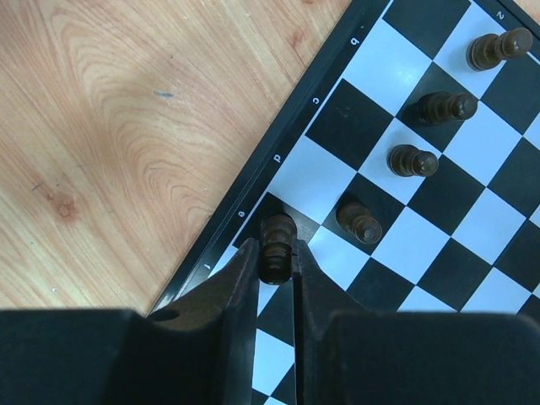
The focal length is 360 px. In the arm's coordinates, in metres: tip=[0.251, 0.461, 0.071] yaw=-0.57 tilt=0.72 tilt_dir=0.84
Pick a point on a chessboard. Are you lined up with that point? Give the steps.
Chessboard: pixel (511, 231)
Spot straight below the gripper: (276, 247)
Error right in the picture ≈ 0.131 m
Error up in the picture ≈ -0.004 m
Picture right, in the arm's axes = (cos(yaw), sin(yaw)) = (cos(-0.57), sin(-0.57)) = (0.842, -0.540)
Picture up, in the arm's axes = (-sin(yaw), cos(yaw)) = (0.540, 0.842)
Move = error right * picture right + error up * picture up = 0.131 * (0.842, -0.540) + (-0.004) * (0.540, 0.842) = (0.108, -0.074) m
Target = tip + move = (0.251, 0.461) + (0.108, -0.074) = (0.359, 0.387) m
Distance to move = sqrt(0.108^2 + (-0.074)^2) = 0.131 m
Lined up (within 0.02 m)? 0.131 >= 0.02, so no
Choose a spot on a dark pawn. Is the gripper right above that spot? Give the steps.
Dark pawn: pixel (494, 48)
Spot straight below the gripper: (276, 247)
Error right in the picture ≈ 0.096 m
Error up in the picture ≈ 0.083 m
Picture right, in the arm's axes = (cos(yaw), sin(yaw)) = (cos(-0.57), sin(-0.57)) = (0.842, -0.540)
Picture up, in the arm's axes = (-sin(yaw), cos(yaw)) = (0.540, 0.842)
Move = error right * picture right + error up * picture up = 0.096 * (0.842, -0.540) + 0.083 * (0.540, 0.842) = (0.126, 0.018) m
Target = tip + move = (0.251, 0.461) + (0.126, 0.018) = (0.377, 0.479) m
Distance to move = sqrt(0.126^2 + 0.018^2) = 0.127 m
Lined up (within 0.02 m)? 0.127 >= 0.02, so no
